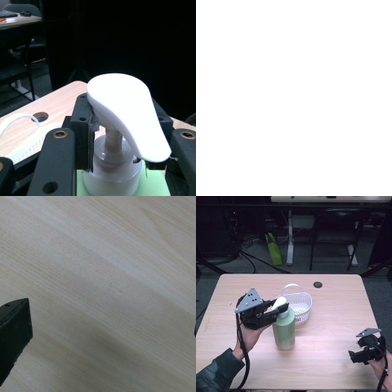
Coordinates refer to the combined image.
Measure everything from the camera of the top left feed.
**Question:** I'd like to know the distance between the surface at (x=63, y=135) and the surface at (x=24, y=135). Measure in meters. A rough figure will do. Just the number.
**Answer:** 0.43

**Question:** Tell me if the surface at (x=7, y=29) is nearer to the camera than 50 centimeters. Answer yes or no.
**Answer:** no

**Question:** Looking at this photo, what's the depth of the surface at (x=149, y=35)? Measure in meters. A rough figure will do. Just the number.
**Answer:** 1.19

